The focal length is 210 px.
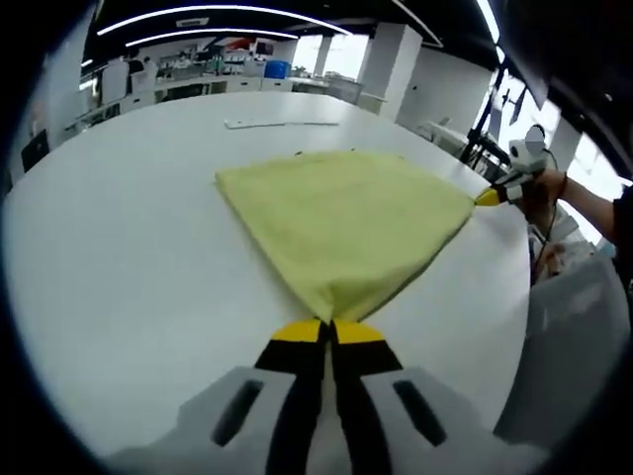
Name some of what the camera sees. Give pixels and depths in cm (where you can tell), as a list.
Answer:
- pale yellow terry-cloth garment [341, 218]: 20.7 cm
- white round worktop [119, 258]

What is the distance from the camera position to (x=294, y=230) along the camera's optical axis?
179 millimetres

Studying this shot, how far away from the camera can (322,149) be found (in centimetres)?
34.6

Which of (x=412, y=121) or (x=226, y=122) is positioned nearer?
(x=226, y=122)

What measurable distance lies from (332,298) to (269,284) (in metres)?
0.046

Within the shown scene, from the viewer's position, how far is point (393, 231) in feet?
0.677

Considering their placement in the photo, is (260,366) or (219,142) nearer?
(260,366)

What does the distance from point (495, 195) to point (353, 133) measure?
0.362m

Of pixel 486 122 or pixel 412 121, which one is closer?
pixel 486 122

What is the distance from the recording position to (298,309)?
0.132m

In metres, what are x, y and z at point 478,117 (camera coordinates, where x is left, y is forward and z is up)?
(-3.381, 3.141, 2.550)

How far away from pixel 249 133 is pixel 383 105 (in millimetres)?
4297

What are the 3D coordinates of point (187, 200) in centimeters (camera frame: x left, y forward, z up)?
(14.4, 18.2, 3.4)

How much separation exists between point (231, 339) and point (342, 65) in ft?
20.968

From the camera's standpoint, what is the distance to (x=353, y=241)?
183 mm

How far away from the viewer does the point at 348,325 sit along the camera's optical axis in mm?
103

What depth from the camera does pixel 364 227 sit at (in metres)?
0.204

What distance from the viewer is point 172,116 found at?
400 mm
